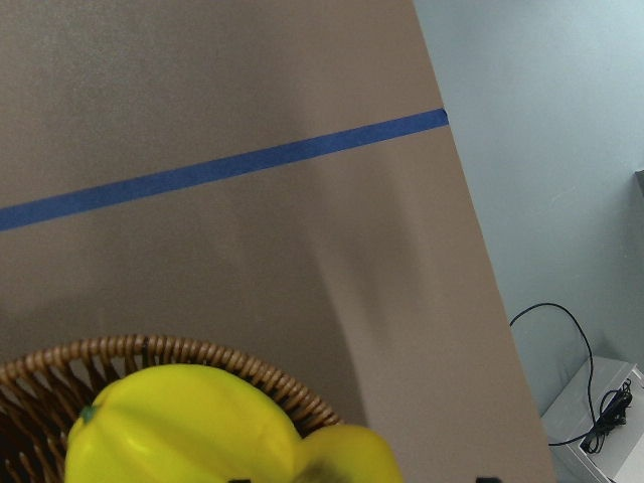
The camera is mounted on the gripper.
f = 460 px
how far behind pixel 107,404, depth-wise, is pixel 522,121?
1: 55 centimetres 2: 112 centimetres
2
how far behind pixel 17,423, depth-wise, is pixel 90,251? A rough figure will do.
3 centimetres
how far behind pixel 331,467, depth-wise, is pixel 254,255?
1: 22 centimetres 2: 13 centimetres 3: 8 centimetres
3
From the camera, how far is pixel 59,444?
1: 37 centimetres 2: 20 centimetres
2
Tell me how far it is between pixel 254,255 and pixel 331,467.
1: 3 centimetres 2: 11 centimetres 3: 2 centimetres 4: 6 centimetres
2
